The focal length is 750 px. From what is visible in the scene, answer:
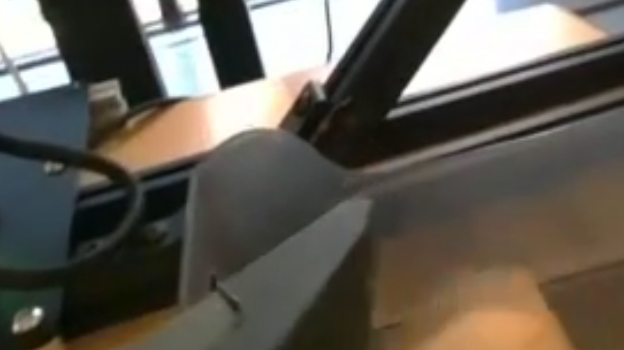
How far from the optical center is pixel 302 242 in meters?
0.091

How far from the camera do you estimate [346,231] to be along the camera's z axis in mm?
94

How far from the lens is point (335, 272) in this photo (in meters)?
0.082

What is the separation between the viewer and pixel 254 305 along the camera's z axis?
0.076m

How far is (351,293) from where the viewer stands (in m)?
0.089

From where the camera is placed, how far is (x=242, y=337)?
6.9cm

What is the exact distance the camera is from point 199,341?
0.227ft
